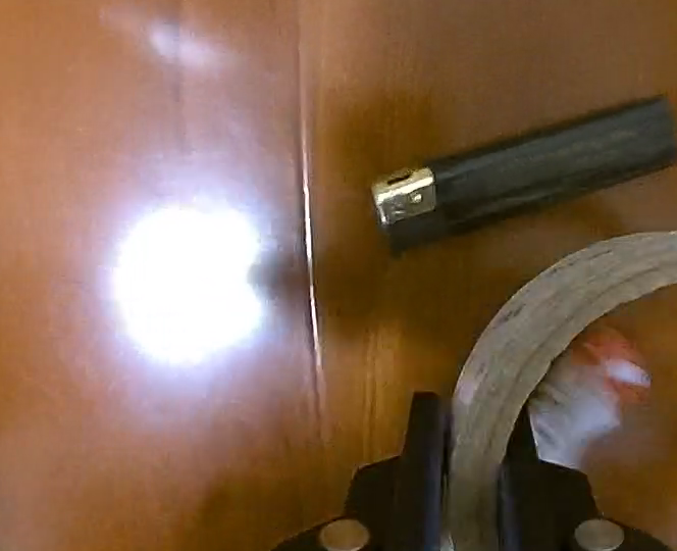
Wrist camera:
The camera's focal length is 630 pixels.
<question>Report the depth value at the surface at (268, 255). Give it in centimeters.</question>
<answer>Depth: 15.6 cm.</answer>
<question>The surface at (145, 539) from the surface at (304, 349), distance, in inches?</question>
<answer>Around 3.1 in.</answer>
